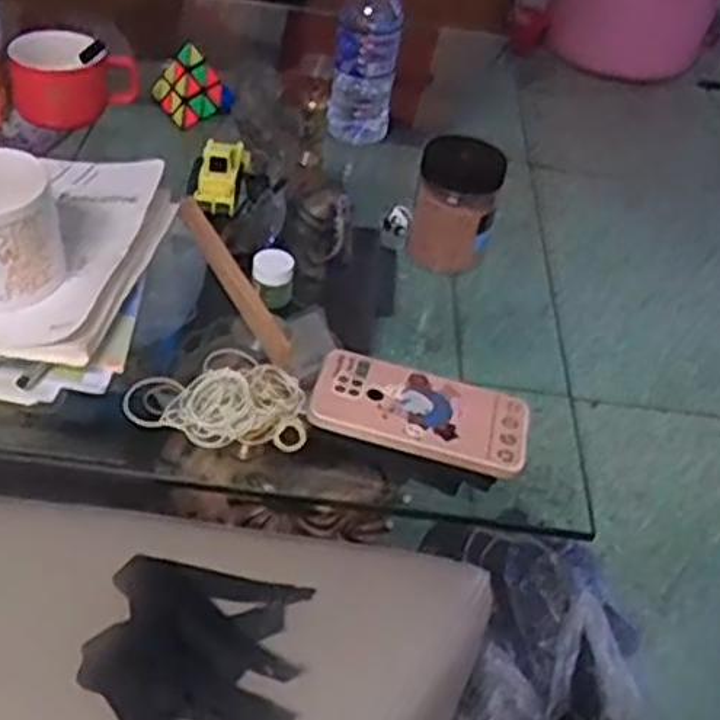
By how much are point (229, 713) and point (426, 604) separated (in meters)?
0.165

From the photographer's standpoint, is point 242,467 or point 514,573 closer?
point 242,467

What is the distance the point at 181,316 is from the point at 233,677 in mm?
702

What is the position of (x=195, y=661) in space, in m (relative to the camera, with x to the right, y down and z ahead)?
(-0.100, 0.183, 0.574)

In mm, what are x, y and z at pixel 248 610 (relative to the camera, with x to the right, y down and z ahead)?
(-74, 164, 616)

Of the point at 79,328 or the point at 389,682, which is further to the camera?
the point at 79,328

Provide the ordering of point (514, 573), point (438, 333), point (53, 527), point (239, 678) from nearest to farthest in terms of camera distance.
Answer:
1. point (239, 678)
2. point (53, 527)
3. point (514, 573)
4. point (438, 333)

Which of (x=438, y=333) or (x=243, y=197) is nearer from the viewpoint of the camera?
(x=243, y=197)

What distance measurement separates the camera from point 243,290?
0.771 metres

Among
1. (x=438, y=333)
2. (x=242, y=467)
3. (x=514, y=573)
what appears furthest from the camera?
(x=438, y=333)

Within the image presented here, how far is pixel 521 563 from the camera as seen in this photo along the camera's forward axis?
940mm

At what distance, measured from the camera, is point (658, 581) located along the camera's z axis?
1.152 m

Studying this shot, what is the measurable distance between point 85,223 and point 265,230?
17.0 centimetres

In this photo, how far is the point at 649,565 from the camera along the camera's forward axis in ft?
3.862

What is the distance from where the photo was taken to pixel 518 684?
81.5 cm

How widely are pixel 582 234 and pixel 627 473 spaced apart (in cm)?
51.1

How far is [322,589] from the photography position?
63.9 centimetres

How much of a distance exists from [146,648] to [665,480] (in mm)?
930

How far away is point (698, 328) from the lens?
162.9cm

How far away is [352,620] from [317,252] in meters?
0.718

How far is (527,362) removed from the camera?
1.465 metres

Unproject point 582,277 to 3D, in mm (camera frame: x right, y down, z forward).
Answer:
(380, -142, 1592)

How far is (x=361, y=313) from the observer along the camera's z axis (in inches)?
58.65
